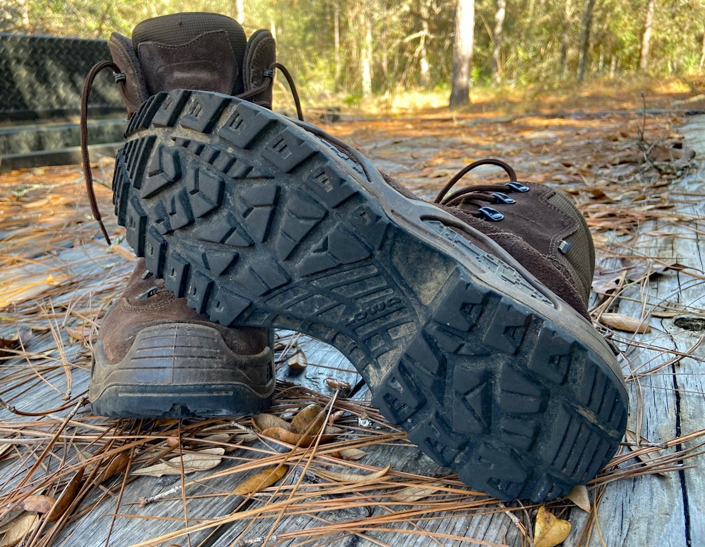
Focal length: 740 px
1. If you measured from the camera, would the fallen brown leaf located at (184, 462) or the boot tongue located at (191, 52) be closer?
the fallen brown leaf
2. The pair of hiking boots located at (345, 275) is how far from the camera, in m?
approximately 0.393 m
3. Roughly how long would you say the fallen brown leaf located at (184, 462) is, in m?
approximately 0.056 m
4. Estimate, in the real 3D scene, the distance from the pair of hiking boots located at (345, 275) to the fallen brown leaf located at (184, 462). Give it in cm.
approximately 15.0 cm
